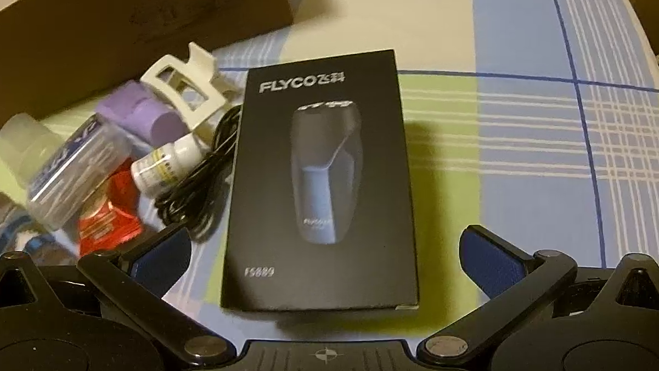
- true width of the black shaver box: 7.7 cm.
- the black shaver box/the white clip at [196, 73] closer to camera: The black shaver box.
